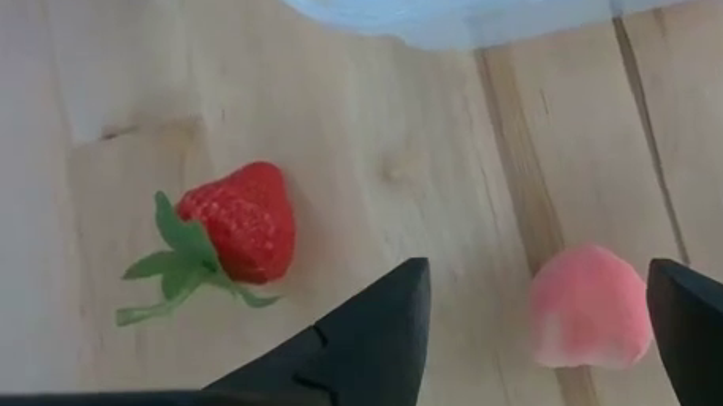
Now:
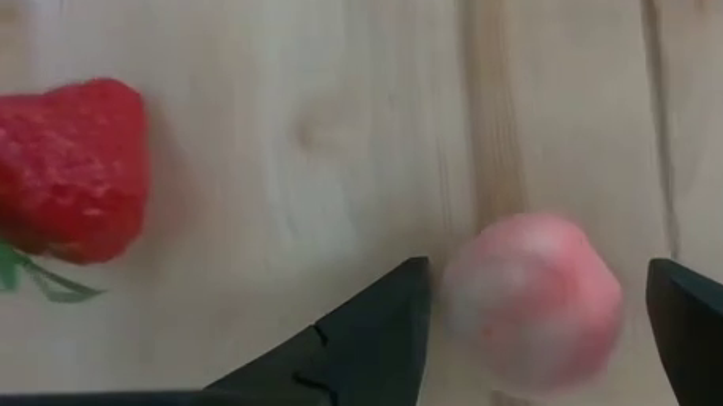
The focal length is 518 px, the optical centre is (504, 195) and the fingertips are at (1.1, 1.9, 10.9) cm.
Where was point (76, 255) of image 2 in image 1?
[263, 275]
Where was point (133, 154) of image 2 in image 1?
[283, 205]
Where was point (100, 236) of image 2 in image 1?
[274, 260]
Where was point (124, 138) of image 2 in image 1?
[276, 196]
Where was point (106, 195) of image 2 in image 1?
[274, 234]
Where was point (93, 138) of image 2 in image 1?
[261, 200]
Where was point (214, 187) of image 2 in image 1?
[333, 220]
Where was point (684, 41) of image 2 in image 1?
[653, 59]
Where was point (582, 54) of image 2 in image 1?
[577, 83]
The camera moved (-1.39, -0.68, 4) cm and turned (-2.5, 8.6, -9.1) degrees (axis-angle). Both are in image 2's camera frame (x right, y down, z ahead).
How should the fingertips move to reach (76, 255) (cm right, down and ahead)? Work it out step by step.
In image 1: (263, 275)
Lens distortion: small
With the camera's turn undone = (263, 275) rotated by (2.5, -8.6, 9.1) degrees = (153, 209)
Shift in x = 153 - 76 = 77 px
Pixels from centre = 153 - 504 = -351 px
Depth = (focal length * move right - pixels from centre * move ahead) / shift = (518 * (-1.39) - (-351) * 4) / 77 = (-720.02 - (-1404)) / 77 = 683.98 / 77 = 8.9 cm
Right of the camera = (x - centre x) * depth / focal length = (76 - 504) * 8.9 / 518 = -7.4 cm
Down from the camera = (y - centre y) * depth / focal length = (255 - 195) * 8.9 / 518 = 1.0 cm
Offset = (right, down, depth) - fingertips = (-7.4, 1.0, 8.9) - (1.1, 1.9, 10.9) = (-8.5, -0.9, -2.0) cm
Between the fingers? no
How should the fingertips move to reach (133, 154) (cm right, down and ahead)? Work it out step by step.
In image 1: (283, 205)
Lens distortion: small
With the camera's turn undone = (283, 205) rotated by (2.5, -8.6, 9.1) degrees = (187, 138)
Shift in x = 187 - 133 = 54 px
Pixels from centre = 187 - 504 = -317 px
Depth = (focal length * move right - pixels from centre * move ahead) / shift = (518 * (-1.39) - (-317) * 4) / 54 = (-720.02 - (-1268)) / 54 = 547.98 / 54 = 10.1 cm
Right of the camera = (x - centre x) * depth / focal length = (133 - 504) * 10.1 / 518 = -7.2 cm
Down from the camera = (y - centre y) * depth / focal length = (154 - 195) * 10.1 / 518 = -0.8 cm
Offset = (right, down, depth) - fingertips = (-7.2, -0.8, 10.1) - (1.1, 1.9, 10.9) = (-8.3, -2.7, -0.8) cm
Between the fingers? no
